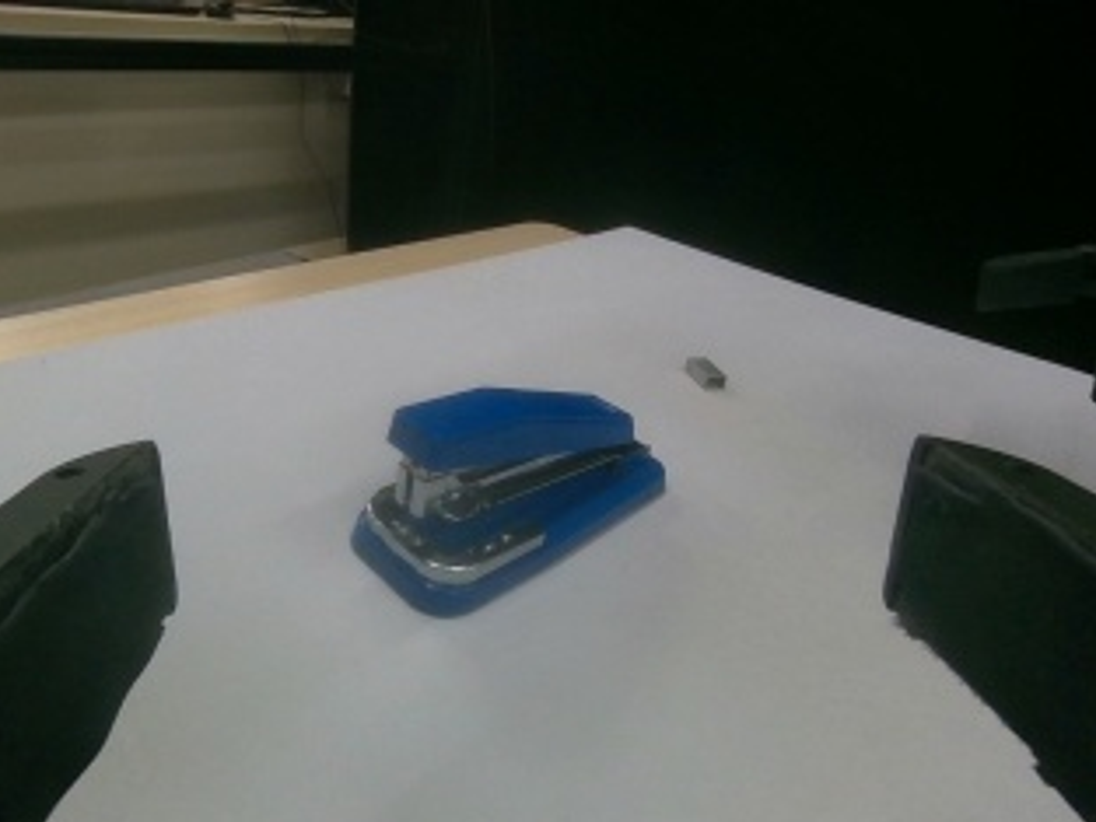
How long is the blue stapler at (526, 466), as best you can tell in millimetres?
113 mm.
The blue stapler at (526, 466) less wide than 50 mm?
No.
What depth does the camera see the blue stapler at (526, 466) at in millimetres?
282 mm.
